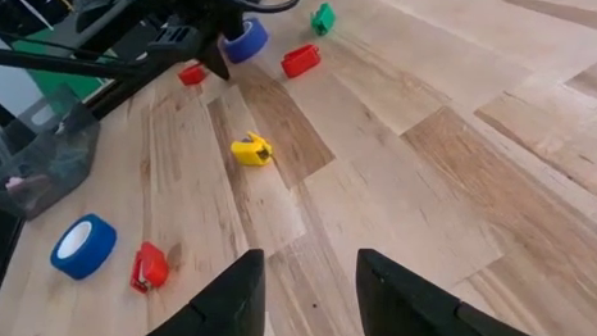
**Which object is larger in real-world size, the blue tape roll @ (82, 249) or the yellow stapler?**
blue tape roll

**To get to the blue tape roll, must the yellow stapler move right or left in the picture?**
left

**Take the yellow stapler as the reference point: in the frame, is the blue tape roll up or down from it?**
down

